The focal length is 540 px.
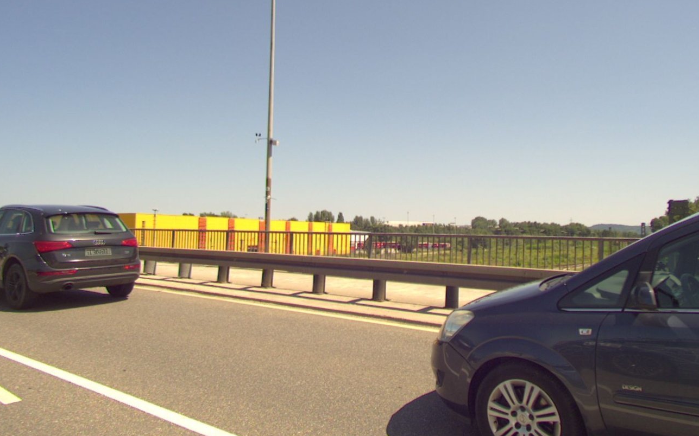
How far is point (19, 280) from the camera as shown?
854 cm

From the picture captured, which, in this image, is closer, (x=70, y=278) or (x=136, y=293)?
(x=70, y=278)

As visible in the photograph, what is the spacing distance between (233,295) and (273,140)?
633 centimetres

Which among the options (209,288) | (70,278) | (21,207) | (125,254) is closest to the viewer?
(70,278)

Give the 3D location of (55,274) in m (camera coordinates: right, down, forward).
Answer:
(-4.27, 0.79, 8.06)

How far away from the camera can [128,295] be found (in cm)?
949

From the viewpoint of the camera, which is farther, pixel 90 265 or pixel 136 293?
pixel 136 293

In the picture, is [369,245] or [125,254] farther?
[369,245]

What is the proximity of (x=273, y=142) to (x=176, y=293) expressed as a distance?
18.2ft

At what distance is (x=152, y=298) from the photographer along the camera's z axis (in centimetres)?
976

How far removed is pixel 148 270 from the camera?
342 inches

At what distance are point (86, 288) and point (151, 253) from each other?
113cm

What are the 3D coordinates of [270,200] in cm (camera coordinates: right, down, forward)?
(-214, -47, 1476)

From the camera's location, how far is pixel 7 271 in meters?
8.69

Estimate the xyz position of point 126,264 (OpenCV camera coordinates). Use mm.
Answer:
(-3472, 698, 8593)

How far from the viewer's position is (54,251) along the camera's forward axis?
8.00m

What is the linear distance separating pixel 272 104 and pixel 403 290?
7147mm

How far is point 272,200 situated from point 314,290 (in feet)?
18.6

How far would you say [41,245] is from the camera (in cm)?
826

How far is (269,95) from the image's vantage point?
581 inches

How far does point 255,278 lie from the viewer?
12.4 meters

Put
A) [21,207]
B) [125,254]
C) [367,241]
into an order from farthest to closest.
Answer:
1. [367,241]
2. [21,207]
3. [125,254]

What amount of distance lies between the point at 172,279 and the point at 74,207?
3558 mm
